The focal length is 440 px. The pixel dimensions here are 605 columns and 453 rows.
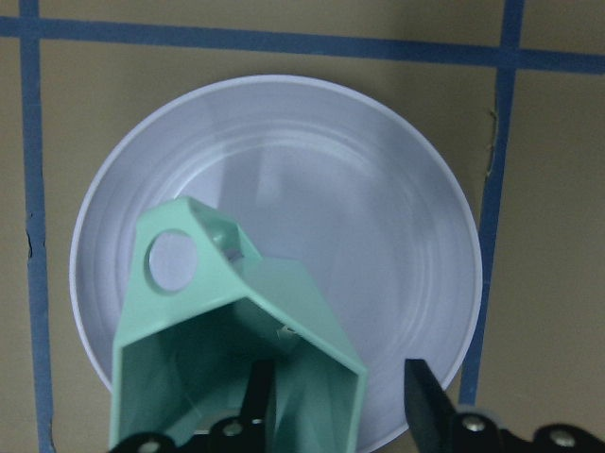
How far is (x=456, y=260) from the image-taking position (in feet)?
0.718

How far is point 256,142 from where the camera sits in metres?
0.218

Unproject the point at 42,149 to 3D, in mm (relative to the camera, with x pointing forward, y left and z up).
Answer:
(224, 135, 40)

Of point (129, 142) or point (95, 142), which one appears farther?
point (95, 142)

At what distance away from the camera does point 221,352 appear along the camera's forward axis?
22.6 centimetres

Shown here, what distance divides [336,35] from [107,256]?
158mm

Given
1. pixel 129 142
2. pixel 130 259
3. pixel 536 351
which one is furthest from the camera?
pixel 536 351

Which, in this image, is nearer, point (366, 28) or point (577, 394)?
point (366, 28)

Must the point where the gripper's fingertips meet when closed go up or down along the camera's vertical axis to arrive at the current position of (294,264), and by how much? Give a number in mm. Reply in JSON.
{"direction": "up", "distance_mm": 38}

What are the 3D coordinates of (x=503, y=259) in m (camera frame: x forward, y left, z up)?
(0.236, -0.107, -0.017)

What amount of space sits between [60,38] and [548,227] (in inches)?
10.56

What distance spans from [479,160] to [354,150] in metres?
0.067

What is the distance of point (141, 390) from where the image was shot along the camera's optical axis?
14.6 cm

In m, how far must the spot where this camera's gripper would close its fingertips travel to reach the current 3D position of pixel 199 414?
0.059

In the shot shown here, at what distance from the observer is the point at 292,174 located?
22.3cm

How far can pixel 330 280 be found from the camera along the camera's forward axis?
232 mm

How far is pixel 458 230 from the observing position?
0.216m

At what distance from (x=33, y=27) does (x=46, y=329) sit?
15.7 cm

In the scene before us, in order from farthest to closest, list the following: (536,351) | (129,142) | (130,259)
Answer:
(536,351)
(130,259)
(129,142)

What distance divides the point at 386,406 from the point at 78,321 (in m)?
0.162

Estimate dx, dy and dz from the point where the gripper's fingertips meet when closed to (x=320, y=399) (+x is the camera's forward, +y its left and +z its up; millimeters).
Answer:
(16, 6, -12)

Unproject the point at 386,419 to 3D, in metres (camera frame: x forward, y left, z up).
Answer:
(0.232, -0.043, -0.102)

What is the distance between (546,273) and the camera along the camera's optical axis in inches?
9.37

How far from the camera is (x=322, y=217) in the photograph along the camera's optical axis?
0.227 metres

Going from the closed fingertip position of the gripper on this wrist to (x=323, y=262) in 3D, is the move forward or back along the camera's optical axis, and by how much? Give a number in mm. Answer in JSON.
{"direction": "forward", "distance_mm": 71}

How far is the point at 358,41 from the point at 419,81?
36 millimetres
